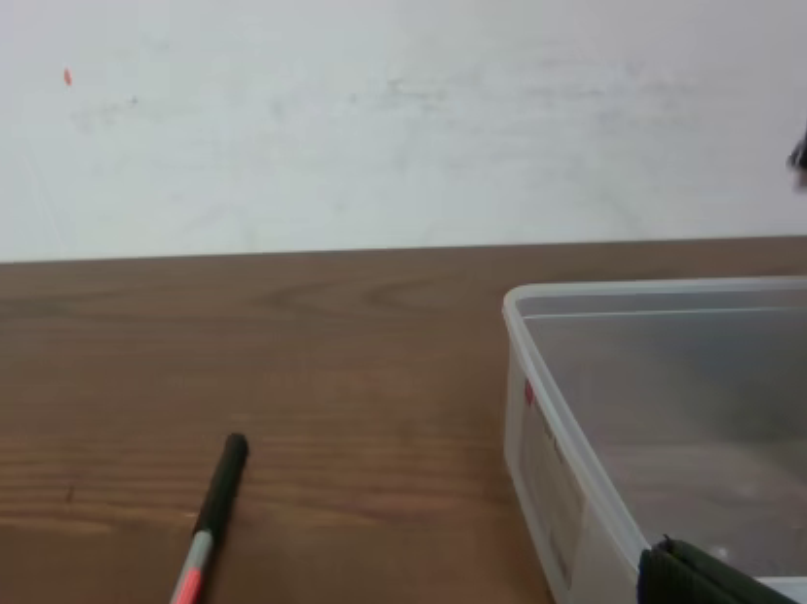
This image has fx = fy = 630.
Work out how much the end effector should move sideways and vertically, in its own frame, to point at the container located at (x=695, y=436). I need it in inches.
The gripper should go 8.4 in to the right and 5.2 in down.
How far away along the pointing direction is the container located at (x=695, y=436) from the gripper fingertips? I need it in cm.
Something like 23.6 cm.
